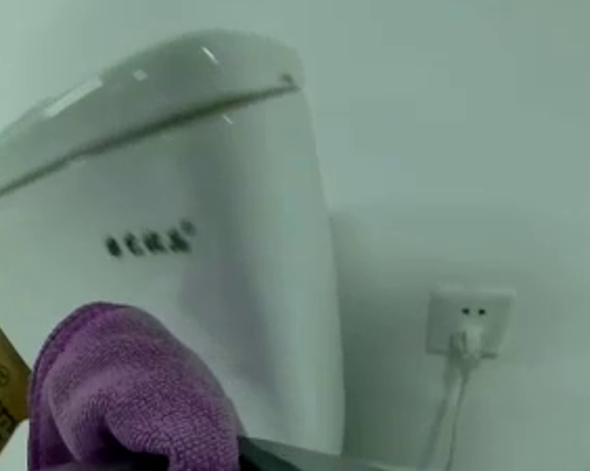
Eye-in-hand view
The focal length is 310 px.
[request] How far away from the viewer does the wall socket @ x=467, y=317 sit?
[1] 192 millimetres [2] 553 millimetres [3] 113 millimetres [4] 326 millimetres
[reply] [4] 326 millimetres
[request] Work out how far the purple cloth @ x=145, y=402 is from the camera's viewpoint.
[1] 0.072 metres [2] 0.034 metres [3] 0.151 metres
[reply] [1] 0.072 metres
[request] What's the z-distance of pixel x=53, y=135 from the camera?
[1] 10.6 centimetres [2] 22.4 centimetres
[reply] [1] 10.6 centimetres
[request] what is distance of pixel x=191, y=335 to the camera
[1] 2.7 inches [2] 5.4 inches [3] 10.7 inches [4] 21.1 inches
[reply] [2] 5.4 inches
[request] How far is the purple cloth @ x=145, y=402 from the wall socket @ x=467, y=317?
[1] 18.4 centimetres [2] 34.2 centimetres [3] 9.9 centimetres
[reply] [2] 34.2 centimetres
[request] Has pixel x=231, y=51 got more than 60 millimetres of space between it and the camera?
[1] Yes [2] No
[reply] [1] Yes
